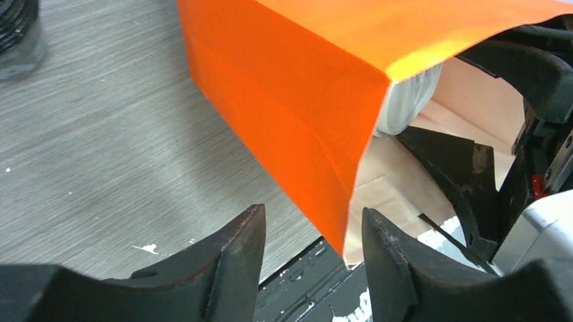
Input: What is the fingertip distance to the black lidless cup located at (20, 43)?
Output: 0.213m
